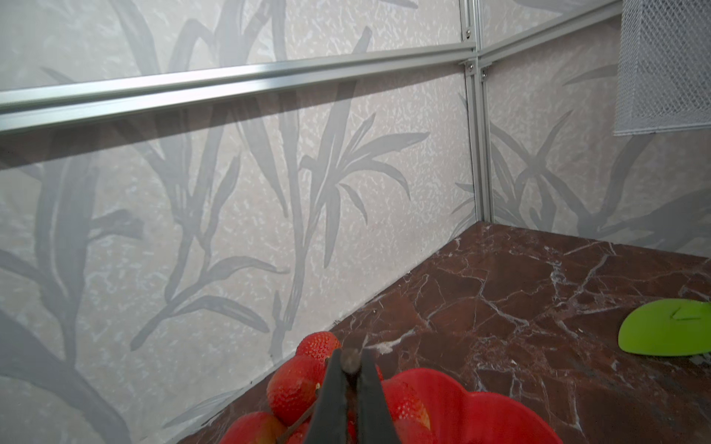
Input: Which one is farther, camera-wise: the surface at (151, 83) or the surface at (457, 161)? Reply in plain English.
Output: That would be the surface at (457, 161).
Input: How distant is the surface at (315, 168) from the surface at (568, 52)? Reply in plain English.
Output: About 50.8 cm.
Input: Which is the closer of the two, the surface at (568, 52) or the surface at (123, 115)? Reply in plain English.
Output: The surface at (123, 115).
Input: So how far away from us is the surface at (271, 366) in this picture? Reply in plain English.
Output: Estimated at 42.1 cm.
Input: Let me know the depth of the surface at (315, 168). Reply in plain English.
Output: Depth: 42.7 cm.
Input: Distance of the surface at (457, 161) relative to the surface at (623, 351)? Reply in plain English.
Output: roughly 44.5 cm
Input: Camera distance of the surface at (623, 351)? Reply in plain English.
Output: Somewhere near 28.9 cm.
